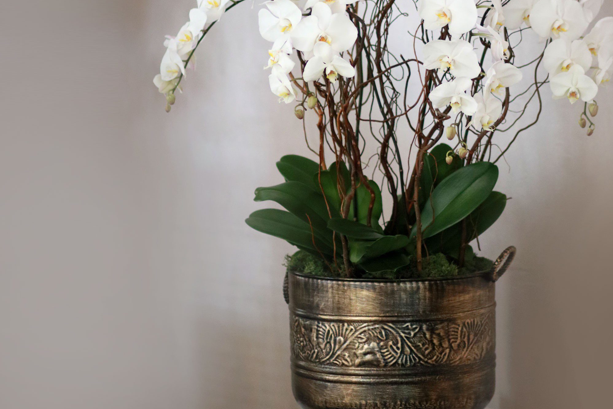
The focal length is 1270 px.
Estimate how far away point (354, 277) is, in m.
1.886
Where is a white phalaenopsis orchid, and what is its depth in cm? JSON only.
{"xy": [324, 30], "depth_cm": 179.2}
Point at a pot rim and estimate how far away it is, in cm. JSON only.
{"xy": [398, 281], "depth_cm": 183.4}
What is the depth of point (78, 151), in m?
2.451
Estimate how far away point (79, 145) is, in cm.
245.5
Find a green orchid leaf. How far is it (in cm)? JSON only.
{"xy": [290, 230], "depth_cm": 192.6}
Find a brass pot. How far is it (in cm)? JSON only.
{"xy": [393, 347], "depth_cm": 182.6}
